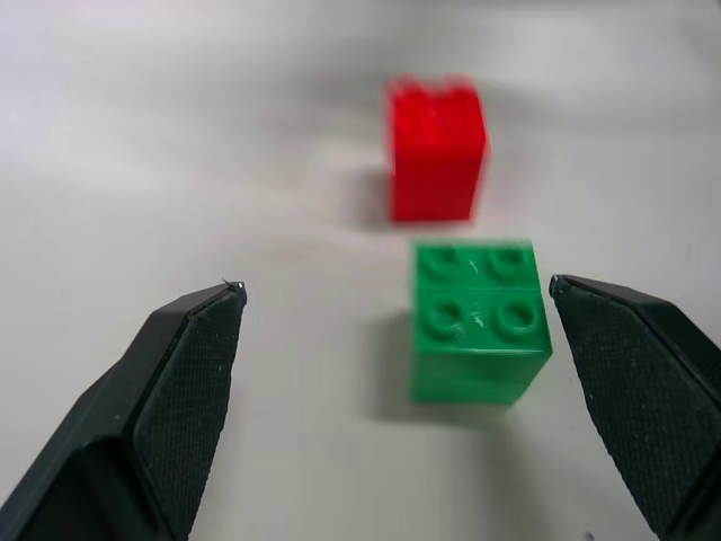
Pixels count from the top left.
(1) Viewed in portrait after a clockwise quarter-turn, does the green cube @ (481,338) lie toward the top or bottom?
(A) top
(B) bottom
Solution: (B)
(2) Which side of the green cube @ (481,338) do I nudge, right or left, so it ends up farther from the middle of the image?
(A) right
(B) left
Solution: (B)
